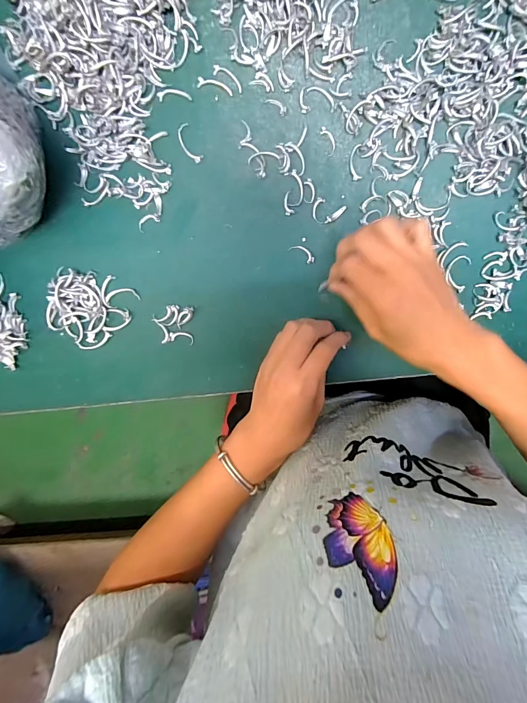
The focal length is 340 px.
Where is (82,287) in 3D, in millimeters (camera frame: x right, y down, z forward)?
(-163, -61, 316)

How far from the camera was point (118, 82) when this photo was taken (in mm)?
273

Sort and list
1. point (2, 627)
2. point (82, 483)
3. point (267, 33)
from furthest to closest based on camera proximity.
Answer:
point (82, 483)
point (2, 627)
point (267, 33)

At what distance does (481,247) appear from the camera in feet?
0.943

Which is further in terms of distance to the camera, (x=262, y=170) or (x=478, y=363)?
(x=262, y=170)

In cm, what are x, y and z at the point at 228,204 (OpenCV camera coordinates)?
(-3.1, -13.6, 30.0)

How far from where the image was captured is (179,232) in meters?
0.308

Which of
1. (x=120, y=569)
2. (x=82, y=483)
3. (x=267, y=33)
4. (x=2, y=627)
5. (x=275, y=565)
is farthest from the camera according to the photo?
(x=82, y=483)

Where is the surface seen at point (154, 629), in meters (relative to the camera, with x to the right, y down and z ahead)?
(-0.074, 0.188, 0.265)

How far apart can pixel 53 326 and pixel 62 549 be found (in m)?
0.969

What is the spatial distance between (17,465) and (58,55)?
3.891ft

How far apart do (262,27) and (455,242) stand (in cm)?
25.1

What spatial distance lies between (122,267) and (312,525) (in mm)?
264

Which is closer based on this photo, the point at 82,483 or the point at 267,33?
the point at 267,33

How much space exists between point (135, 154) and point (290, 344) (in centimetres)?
21.6

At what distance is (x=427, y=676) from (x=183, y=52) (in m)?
0.436

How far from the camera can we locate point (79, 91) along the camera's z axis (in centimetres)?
27.9

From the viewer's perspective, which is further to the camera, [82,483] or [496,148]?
[82,483]

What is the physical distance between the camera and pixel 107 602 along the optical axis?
0.296m

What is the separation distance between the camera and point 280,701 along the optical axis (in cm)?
15.9

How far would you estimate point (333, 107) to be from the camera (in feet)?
0.897

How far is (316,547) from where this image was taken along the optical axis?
7.57 inches

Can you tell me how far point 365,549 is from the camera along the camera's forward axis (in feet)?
0.612
